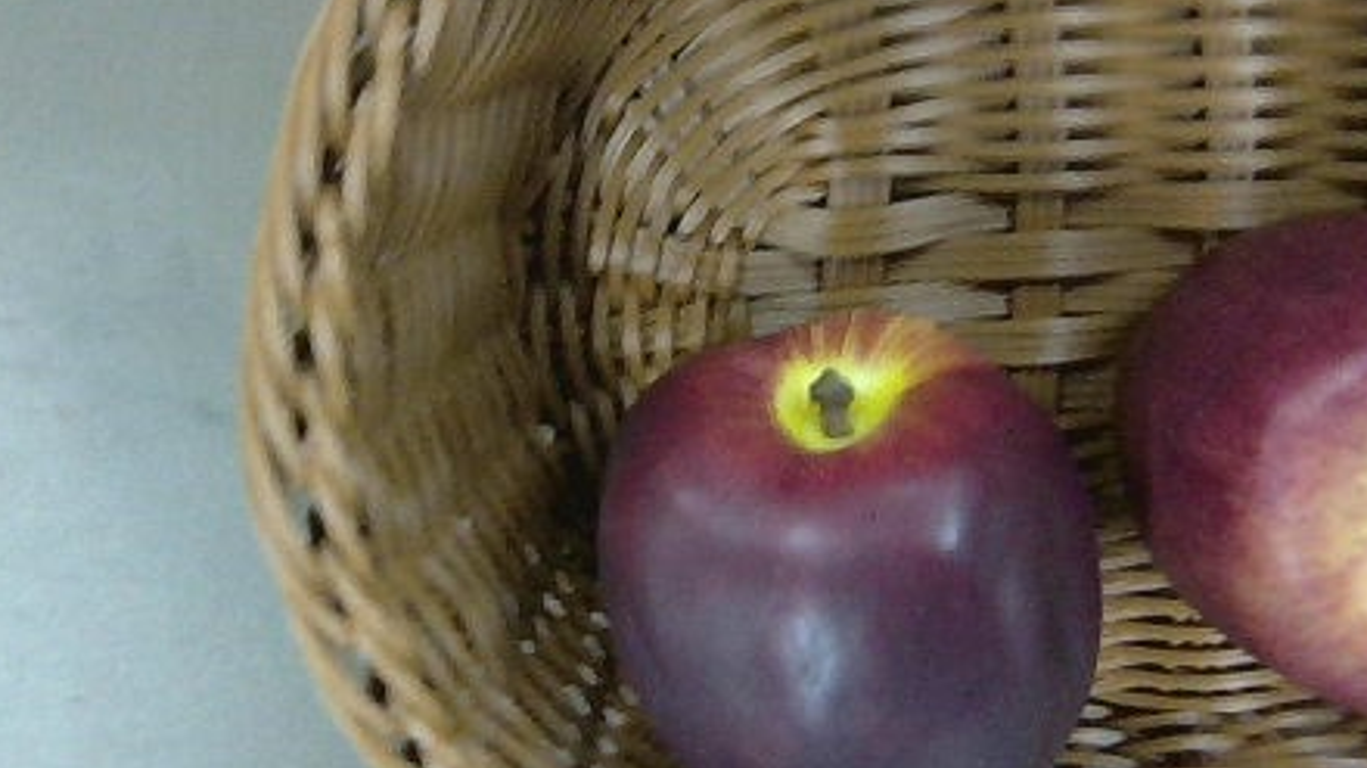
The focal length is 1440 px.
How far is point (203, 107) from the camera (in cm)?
26.2
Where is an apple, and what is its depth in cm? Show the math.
Position in the image: (849, 570)
Opposite edges: (620, 664), (1096, 541)
Span in pixels = √((1096 − 620)² + (664 − 541)²) = 492 px
Physical span ≈ 7.7 cm
Depth = focal length × physical span ÷ span in pixels = 1440 × 7.7 ÷ 492 = 22.5 cm
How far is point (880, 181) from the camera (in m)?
0.259
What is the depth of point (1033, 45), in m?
0.254
